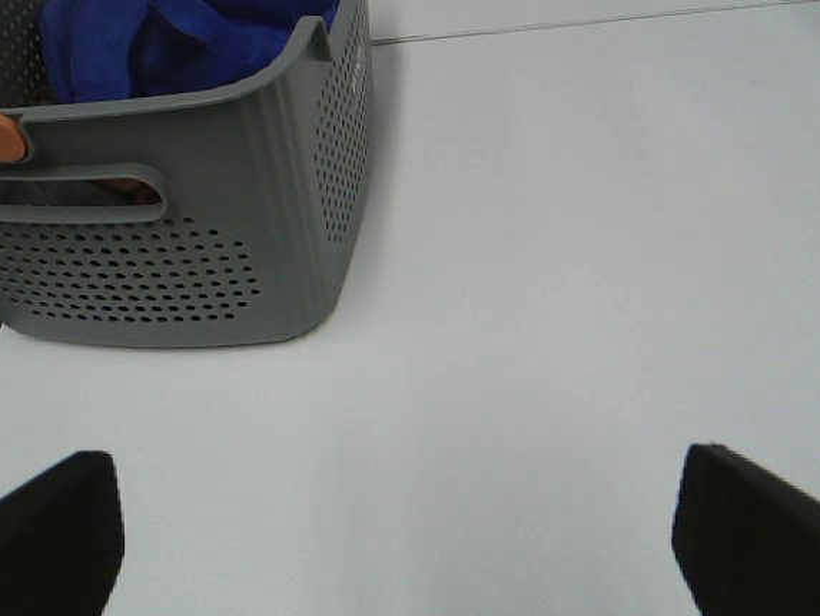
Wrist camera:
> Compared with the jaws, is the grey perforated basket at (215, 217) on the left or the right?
Left
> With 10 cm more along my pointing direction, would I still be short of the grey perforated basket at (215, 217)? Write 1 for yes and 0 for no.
1
